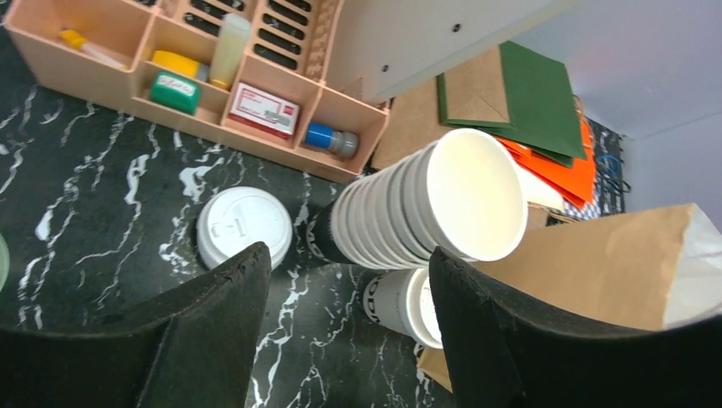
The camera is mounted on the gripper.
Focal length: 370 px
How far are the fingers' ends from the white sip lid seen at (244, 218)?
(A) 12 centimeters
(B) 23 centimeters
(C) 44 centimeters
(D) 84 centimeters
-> (B)
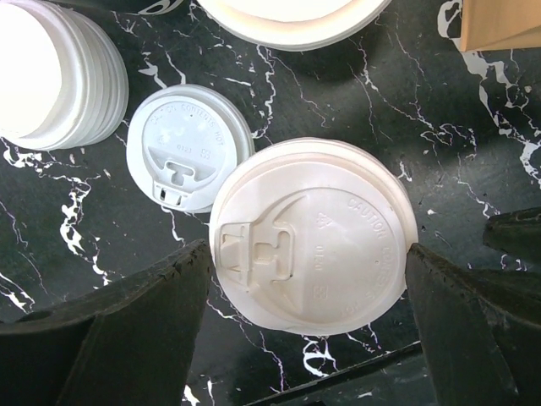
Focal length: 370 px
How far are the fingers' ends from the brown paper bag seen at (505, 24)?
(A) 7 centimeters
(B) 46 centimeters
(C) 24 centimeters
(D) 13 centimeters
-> (D)
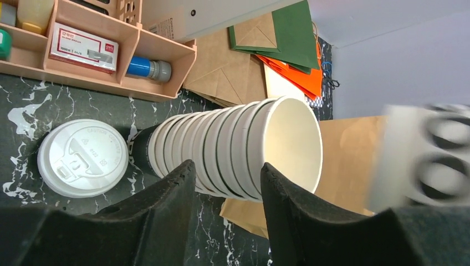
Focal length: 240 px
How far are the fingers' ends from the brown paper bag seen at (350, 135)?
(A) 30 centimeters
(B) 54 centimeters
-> (A)
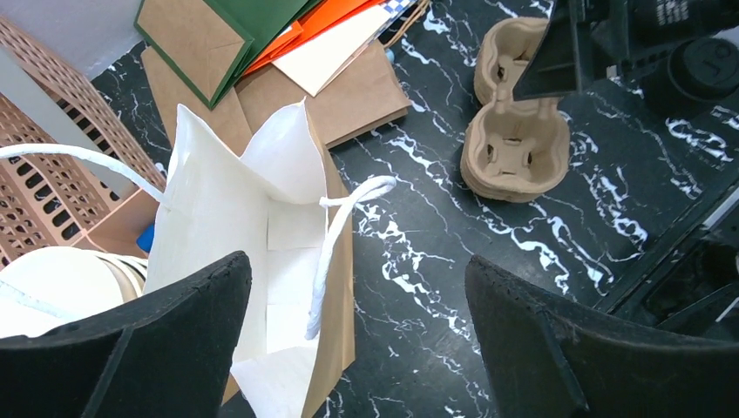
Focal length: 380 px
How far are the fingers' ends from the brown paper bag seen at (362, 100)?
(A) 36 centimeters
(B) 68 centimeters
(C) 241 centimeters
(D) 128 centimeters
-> (A)
